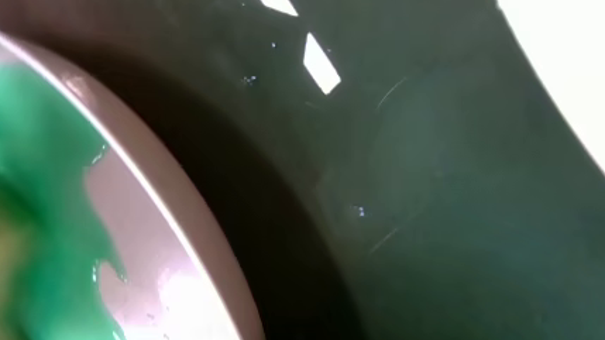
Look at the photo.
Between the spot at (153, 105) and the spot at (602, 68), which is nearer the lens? the spot at (602, 68)
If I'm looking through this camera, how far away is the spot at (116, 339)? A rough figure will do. 123 mm
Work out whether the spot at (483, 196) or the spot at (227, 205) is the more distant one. the spot at (227, 205)
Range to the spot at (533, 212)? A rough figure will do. 69 mm
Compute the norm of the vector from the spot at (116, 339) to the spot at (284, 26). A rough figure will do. 97 mm
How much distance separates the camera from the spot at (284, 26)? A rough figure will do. 82 mm
